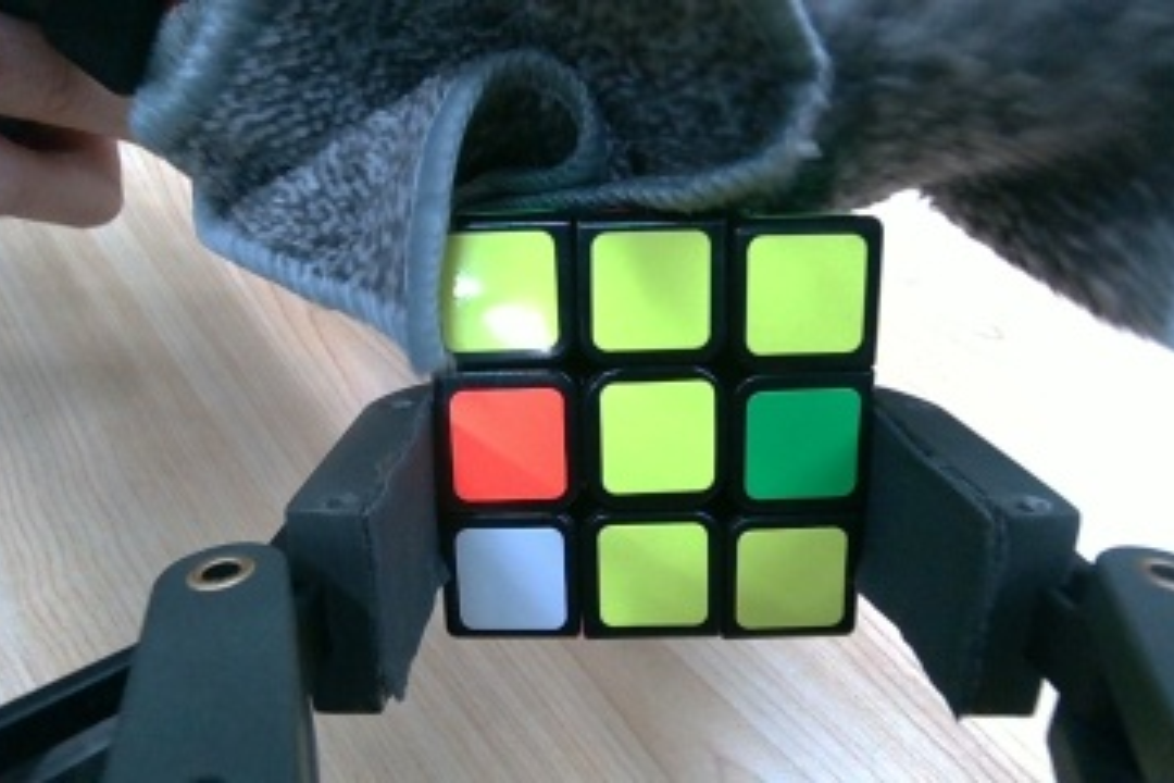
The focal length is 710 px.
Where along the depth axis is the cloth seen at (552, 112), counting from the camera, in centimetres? 11.0 centimetres
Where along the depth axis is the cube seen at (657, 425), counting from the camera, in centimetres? 8.9 centimetres
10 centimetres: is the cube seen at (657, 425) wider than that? no
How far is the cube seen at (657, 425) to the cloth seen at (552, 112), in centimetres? 5.4 centimetres
